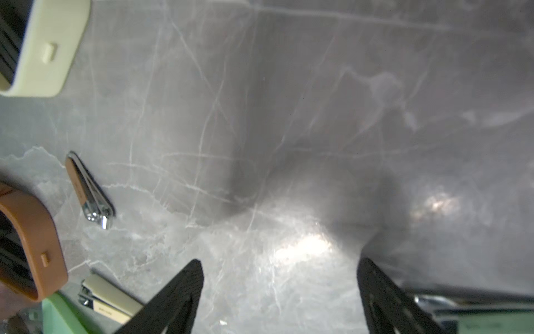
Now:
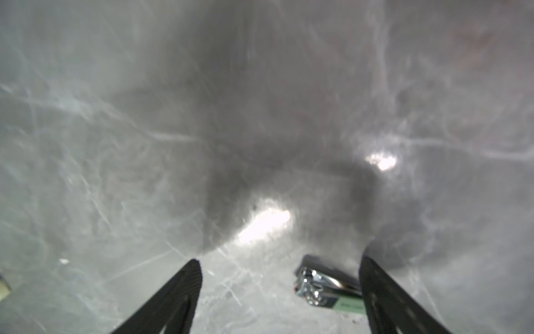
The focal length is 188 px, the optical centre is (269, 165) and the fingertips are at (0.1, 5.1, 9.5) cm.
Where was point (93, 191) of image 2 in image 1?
[277, 282]
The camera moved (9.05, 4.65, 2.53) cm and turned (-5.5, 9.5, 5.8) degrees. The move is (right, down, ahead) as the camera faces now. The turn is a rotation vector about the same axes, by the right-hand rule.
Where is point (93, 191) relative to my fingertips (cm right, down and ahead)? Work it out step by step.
Same point in image 1: (277, 282)
Lens distortion: small
Corrected for the turn = (277, 282) rotated by (5.5, -9.5, -5.8) degrees = (256, 259)
Disparity in x = 256 - 93 = 163 px
Pixels from centre = 256 - 269 = -13 px
Depth = (focal length * move right - pixels from centre * move ahead) / disparity = (188 * 9.05 - (-13) * 2.53) / 163 = (1701.4 - (-32.89)) / 163 = 1734.29 / 163 = 10.6 cm
Right of the camera = (x - centre x) * depth / focal length = (93 - 269) * 10.6 / 188 = -9.9 cm
Down from the camera = (y - centre y) * depth / focal length = (191 - 165) * 10.6 / 188 = 1.5 cm
Offset = (right, down, depth) - fingertips = (-9.9, 1.5, 10.6) - (0.1, 5.1, 9.5) = (-10.0, -3.6, 1.1) cm
Between the fingers? no
